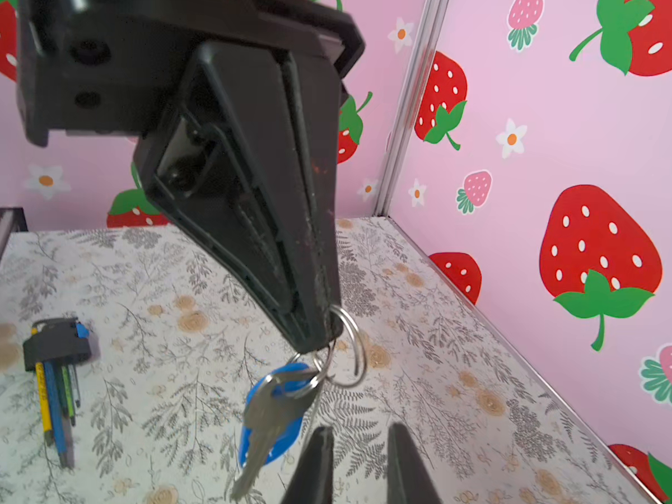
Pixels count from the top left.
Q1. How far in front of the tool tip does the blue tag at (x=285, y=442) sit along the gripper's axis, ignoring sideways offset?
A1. 2.3 cm

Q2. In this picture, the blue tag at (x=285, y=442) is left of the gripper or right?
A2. Left

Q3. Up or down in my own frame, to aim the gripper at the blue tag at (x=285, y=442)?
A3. Down

